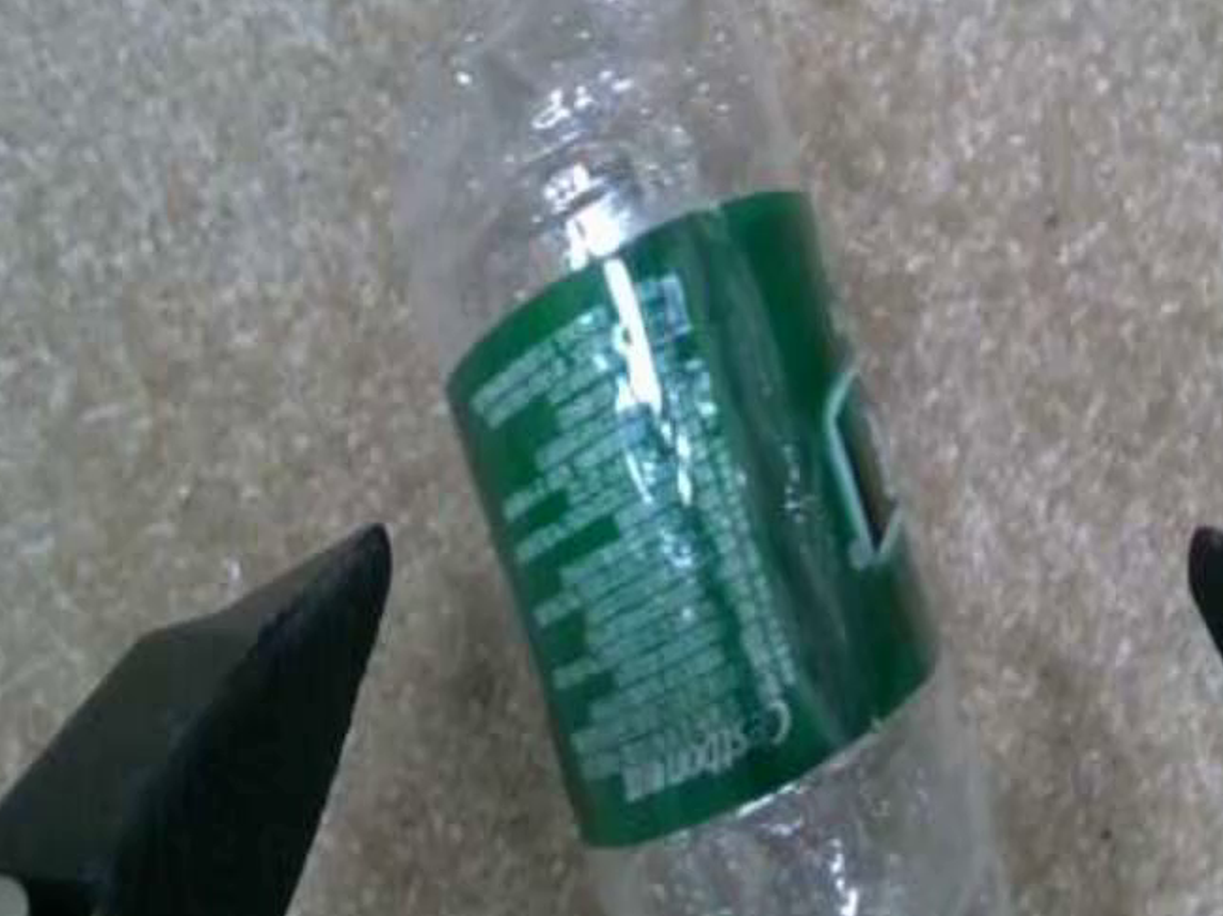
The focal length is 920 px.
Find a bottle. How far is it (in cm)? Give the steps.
Position in the image: (606, 230)
Opposite edges: (523, 626), (898, 513)
Span in pixels = sqrt((898 - 523)^2 + (626 - 513)^2) = 392 px
Real span ≈ 5.1 cm
Depth = focal length * real span / span in pixels = 920 * 5.1 / 392 = 12.0 cm
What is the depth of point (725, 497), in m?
0.112
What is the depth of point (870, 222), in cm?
18.2
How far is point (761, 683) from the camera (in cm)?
11.2
